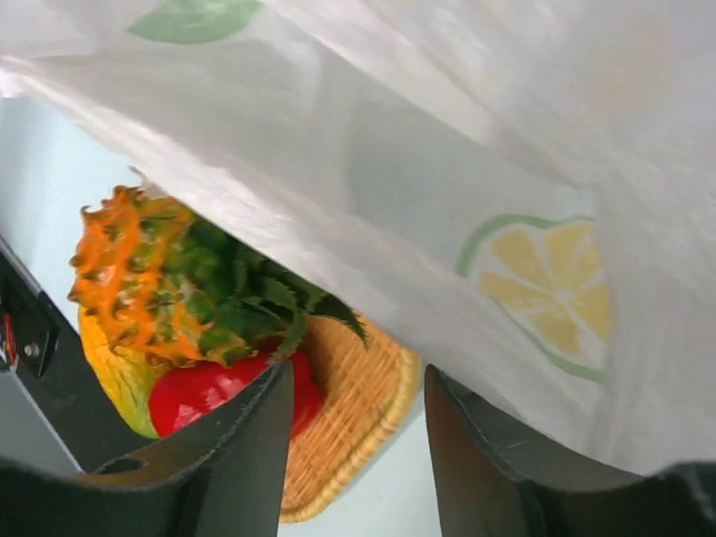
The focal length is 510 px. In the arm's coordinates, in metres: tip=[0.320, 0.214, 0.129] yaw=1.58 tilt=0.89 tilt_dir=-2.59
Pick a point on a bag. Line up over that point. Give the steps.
Bag: pixel (487, 169)
Where the gripper would land: (488, 314)
Error right in the picture ≈ -0.001 m
Error up in the picture ≈ 0.069 m
Picture right, in the arm's axes = (cos(yaw), sin(yaw)) = (cos(1.58), sin(1.58)) = (-0.009, 1.000)
Picture up, in the arm's axes = (-sin(yaw), cos(yaw)) = (-1.000, -0.009)
Move = error right × picture right + error up × picture up = -0.001 × (-0.009, 1.000) + 0.069 × (-1.000, -0.009) = (-0.069, -0.002) m
Target = tip + move = (0.320, 0.214) + (-0.069, -0.002) = (0.251, 0.212) m
Length of the move = √((-0.069)² + (-0.002)²) = 0.069 m
Lined up before moving (within 0.02 m)? 0.069 ≥ 0.02, so no
